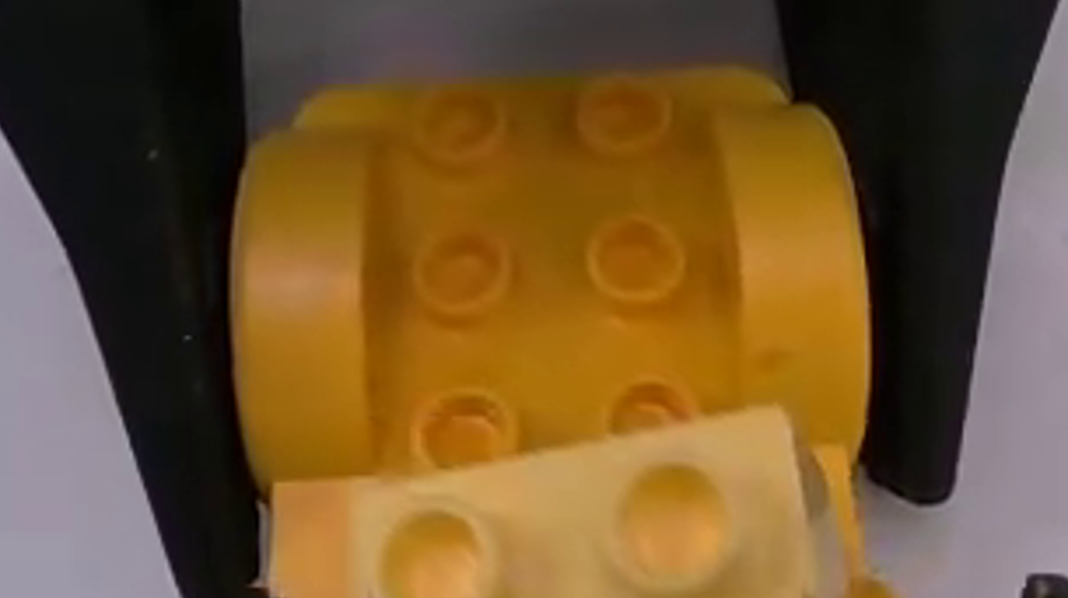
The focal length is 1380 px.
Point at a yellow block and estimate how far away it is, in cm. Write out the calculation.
Position in the image: (481, 271)
Edges: (231, 292), (860, 258)
Size in pixels = sqrt((860 - 231)^2 + (292 - 258)^2) = 630 px
Actual size: about 5.3 cm
Distance from the camera = focal length * actual size / size in pixels = 1380 * 5.3 / 630 = 11.6 cm
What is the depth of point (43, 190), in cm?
10.6
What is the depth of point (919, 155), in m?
0.119
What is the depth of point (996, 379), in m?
0.147
